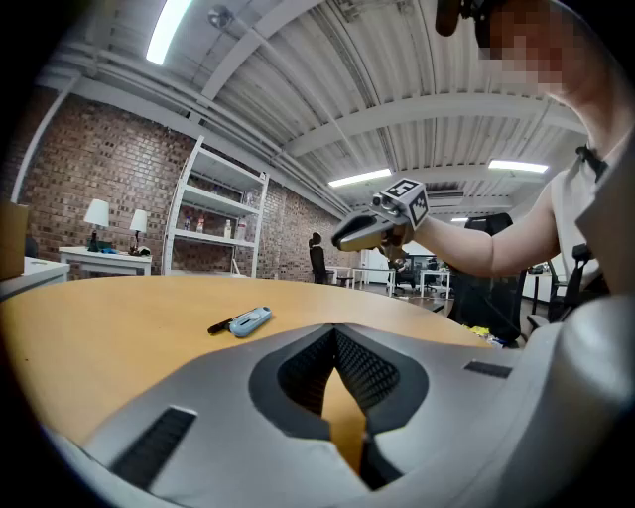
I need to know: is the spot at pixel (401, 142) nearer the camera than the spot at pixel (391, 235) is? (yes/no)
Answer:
No
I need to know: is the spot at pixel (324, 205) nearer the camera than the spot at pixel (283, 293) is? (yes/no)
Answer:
No
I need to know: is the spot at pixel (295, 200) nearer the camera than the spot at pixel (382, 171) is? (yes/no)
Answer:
No
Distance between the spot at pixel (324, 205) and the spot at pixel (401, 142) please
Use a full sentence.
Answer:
Measured point to point, the spot at pixel (324, 205) and the spot at pixel (401, 142) are 7.8 ft apart.
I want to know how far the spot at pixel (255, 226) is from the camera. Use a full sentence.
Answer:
The range from the camera to the spot at pixel (255, 226) is 7.5 ft.
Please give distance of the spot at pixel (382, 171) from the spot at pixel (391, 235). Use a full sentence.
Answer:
The real-world distance between the spot at pixel (382, 171) and the spot at pixel (391, 235) is approximately 7.8 ft.
